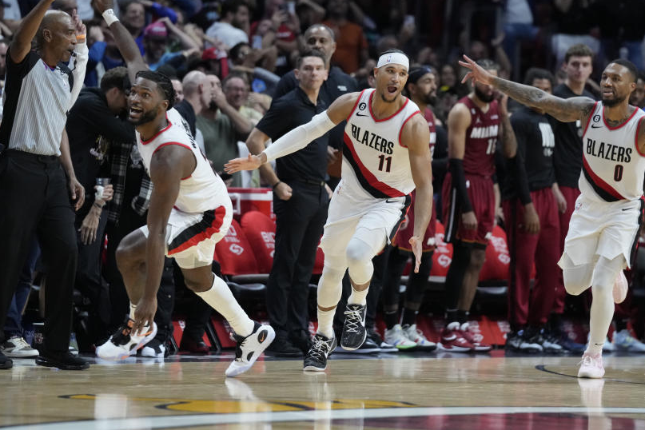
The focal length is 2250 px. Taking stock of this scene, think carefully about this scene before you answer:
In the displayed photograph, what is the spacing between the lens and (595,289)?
1672 centimetres

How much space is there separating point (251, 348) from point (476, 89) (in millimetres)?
6481

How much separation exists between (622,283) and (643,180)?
816 millimetres

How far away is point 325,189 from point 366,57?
10.1 metres

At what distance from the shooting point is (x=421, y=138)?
15351 mm

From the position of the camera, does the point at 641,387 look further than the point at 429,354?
No

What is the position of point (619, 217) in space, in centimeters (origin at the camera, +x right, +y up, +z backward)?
(223, -2, -1687)

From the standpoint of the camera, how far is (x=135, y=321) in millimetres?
13288

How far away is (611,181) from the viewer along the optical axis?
17.0 m

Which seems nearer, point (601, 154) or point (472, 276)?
point (601, 154)

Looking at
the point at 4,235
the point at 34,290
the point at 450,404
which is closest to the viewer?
the point at 450,404

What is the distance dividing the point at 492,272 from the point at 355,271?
7.77 m

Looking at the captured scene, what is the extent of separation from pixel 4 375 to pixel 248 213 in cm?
672

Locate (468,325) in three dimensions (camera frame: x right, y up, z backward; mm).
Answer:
(1392, -1053, -21400)

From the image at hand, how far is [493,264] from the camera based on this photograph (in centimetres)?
2282

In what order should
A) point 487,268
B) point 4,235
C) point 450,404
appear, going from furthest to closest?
point 487,268 → point 4,235 → point 450,404

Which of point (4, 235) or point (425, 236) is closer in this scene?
point (4, 235)

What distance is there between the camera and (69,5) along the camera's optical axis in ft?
75.5

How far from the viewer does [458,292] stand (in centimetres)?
2126

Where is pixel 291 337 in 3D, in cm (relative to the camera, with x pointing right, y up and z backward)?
(-26, -104, -1912)

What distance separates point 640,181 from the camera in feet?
55.9

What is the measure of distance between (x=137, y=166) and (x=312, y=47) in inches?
84.8

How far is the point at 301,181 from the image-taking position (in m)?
19.0
